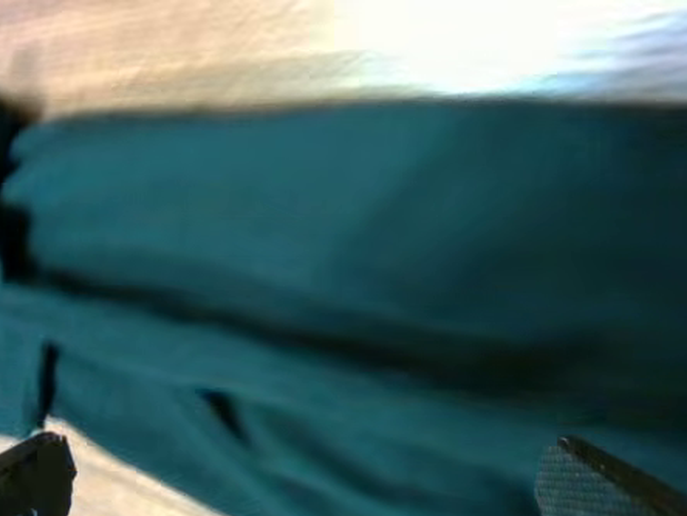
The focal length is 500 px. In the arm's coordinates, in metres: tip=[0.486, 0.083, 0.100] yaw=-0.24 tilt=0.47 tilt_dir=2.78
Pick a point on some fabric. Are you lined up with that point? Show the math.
Fabric: at (403, 233)
Going straight down, the gripper lands at: (432, 286)
Offset right in the image ≈ -0.011 m
Offset up in the image ≈ 0.017 m
Image right, in the arm's axes = (cos(yaw), sin(yaw)) = (cos(-0.24), sin(-0.24)) = (0.971, -0.238)
Image up, in the arm's axes = (-sin(yaw), cos(yaw)) = (0.238, 0.971)
Move = offset right · image right + offset up · image up = -0.011 · (0.971, -0.238) + 0.017 · (0.238, 0.971) = (-0.007, 0.019) m
New position = tip + move = (0.486, 0.083) + (-0.007, 0.019) = (0.479, 0.102) m
Distance to move = √((-0.007)² + 0.019²) = 0.02025 m
Lined up (within 0.02 m)? 0.02025 ≥ 0.02, so no
